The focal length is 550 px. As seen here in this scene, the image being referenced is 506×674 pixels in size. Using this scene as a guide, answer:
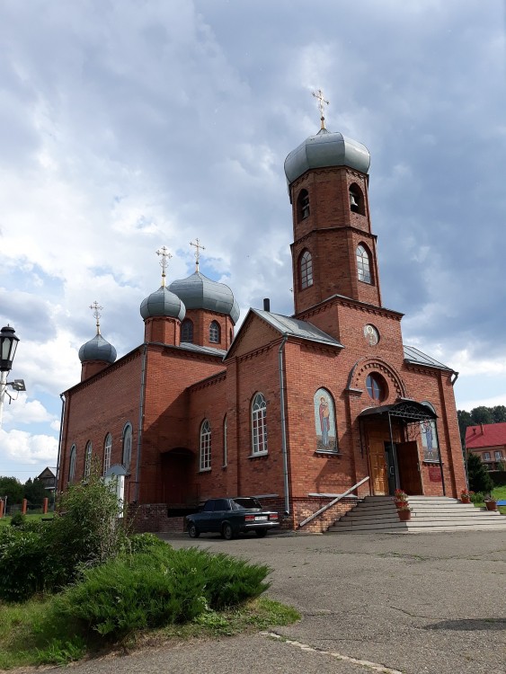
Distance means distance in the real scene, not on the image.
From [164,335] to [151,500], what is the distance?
7.39 meters

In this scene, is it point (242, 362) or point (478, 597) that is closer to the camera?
point (478, 597)

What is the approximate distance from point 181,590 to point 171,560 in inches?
29.6

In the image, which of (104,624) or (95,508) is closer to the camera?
(104,624)

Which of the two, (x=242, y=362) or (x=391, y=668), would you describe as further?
(x=242, y=362)

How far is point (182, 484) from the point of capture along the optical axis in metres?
22.4

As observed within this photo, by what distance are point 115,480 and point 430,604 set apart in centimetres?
492

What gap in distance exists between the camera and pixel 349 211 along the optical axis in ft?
70.4

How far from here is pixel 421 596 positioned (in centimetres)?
589

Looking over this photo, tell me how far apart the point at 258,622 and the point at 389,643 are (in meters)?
1.36

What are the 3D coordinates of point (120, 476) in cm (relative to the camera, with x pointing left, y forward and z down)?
(208, 869, 220)

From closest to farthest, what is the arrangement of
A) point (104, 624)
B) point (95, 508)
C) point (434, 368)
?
point (104, 624)
point (95, 508)
point (434, 368)

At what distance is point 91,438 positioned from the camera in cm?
2731

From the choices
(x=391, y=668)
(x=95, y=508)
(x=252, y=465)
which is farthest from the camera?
(x=252, y=465)

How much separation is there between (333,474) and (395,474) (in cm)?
224

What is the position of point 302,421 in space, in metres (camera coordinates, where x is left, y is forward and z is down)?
(-1.54, 17.20, 2.64)

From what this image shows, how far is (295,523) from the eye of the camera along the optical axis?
15.9 metres

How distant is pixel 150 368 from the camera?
2297 cm

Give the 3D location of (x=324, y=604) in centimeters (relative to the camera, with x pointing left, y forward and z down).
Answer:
(-75, 583, 282)

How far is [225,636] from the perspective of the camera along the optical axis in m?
4.86

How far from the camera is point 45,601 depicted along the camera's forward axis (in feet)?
22.9

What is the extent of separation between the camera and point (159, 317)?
25359 mm

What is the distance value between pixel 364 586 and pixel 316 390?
11420 mm
